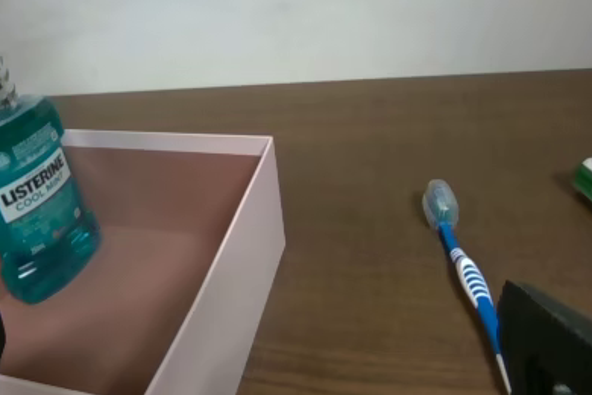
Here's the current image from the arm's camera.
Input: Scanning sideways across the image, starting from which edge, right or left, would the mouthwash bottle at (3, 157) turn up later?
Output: Right
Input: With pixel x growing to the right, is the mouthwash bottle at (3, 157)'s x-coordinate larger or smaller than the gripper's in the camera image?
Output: Smaller
